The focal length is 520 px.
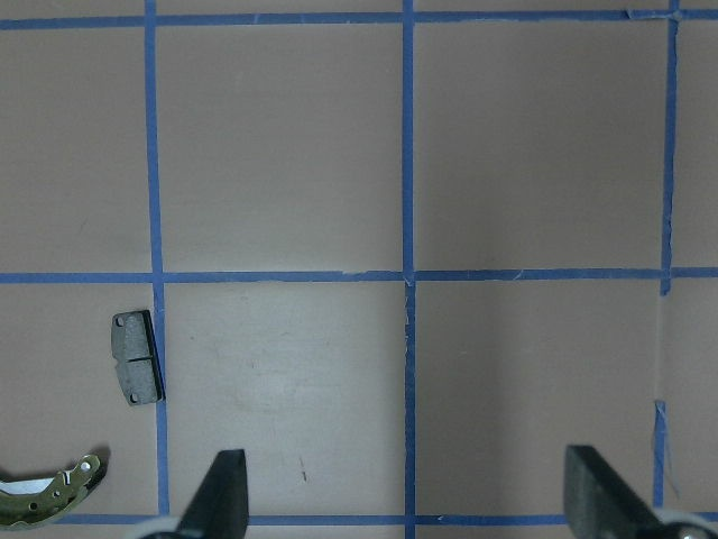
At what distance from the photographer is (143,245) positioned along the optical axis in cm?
49.5

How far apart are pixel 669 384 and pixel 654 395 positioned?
0.057 feet

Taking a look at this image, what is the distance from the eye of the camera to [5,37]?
0.484m

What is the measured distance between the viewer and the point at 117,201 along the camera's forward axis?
0.492m

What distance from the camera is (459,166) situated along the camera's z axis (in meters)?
0.487

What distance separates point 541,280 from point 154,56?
418 mm

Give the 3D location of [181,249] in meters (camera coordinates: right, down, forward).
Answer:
(-0.172, -0.021, 0.495)

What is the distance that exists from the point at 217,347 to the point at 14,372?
0.657ft

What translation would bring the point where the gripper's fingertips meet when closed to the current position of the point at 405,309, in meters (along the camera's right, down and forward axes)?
(0.029, -0.022, 0.335)

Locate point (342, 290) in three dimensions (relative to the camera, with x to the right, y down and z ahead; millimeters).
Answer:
(-18, 18, 495)

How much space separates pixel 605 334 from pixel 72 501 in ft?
1.720

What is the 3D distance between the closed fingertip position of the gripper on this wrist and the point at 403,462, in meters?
0.367

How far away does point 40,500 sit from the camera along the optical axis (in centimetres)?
49.1

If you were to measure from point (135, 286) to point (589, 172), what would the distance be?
44.3 centimetres

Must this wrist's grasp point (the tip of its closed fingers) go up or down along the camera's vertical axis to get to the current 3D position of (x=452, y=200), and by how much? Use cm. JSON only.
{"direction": "up", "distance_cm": 12.4}

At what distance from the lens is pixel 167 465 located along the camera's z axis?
1.662 feet

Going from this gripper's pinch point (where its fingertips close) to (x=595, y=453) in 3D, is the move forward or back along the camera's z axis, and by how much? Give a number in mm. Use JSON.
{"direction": "back", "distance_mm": 22}

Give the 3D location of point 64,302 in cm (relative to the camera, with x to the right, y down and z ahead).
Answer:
(-28.5, 3.0, 49.9)

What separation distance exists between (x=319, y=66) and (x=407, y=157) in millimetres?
117

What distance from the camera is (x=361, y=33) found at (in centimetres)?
48.1

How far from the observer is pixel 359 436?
0.503 m

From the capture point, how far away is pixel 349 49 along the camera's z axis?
0.482 metres
